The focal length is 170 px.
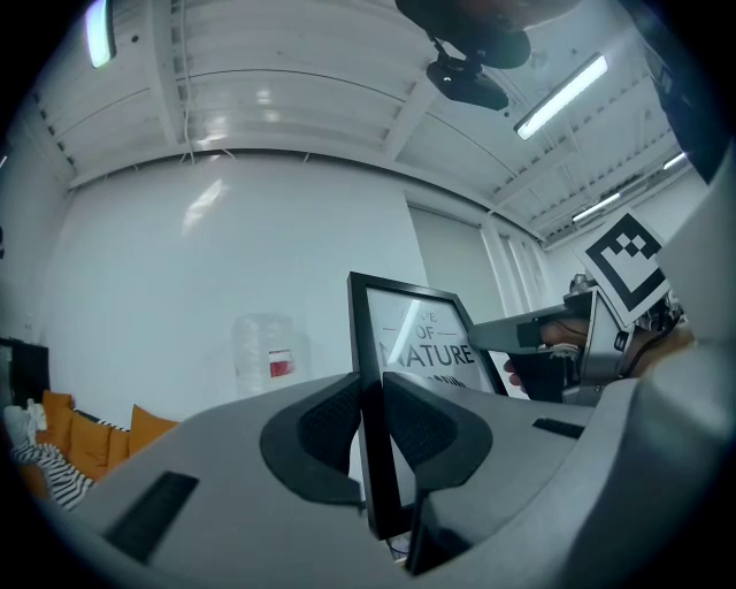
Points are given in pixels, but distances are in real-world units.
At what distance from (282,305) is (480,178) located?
276.7 cm

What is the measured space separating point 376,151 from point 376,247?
117.2cm

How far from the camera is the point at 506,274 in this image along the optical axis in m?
2.185

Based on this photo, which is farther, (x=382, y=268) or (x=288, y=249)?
(x=382, y=268)

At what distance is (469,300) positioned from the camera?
1.784 meters

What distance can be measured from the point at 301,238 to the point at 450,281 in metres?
1.464

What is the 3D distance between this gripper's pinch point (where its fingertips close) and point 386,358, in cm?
1.6

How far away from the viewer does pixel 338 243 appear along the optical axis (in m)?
1.239

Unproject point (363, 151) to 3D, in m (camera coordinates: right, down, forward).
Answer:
(-0.085, -1.459, 1.473)

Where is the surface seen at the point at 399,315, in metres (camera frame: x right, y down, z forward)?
(0.023, 0.018, 0.147)

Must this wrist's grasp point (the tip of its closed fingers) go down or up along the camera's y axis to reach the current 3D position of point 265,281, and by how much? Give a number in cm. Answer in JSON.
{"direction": "up", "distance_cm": 13.5}

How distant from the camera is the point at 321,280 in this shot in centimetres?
109.7

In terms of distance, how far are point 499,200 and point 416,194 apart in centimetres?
153.0

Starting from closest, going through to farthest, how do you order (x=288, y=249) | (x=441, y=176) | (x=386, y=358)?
1. (x=386, y=358)
2. (x=288, y=249)
3. (x=441, y=176)

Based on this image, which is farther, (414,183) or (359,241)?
(414,183)

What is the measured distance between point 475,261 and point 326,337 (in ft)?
6.941

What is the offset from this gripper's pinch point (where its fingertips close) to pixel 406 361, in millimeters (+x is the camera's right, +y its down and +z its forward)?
(18, -2, 17)

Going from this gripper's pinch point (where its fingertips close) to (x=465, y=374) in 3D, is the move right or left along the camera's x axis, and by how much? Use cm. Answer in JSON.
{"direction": "right", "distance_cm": 7.2}

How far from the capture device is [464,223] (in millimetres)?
2352

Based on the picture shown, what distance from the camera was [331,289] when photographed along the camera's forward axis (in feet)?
3.619

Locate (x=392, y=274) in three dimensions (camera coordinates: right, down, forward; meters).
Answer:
(0.157, -0.158, 1.327)

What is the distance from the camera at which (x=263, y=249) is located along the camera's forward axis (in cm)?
101.5

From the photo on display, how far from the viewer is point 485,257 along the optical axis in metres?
2.300

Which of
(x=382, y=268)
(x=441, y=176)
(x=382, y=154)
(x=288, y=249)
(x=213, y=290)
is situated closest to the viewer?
(x=213, y=290)

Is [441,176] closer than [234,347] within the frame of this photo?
No

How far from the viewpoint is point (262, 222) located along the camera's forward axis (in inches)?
42.00

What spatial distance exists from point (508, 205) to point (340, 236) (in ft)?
9.653
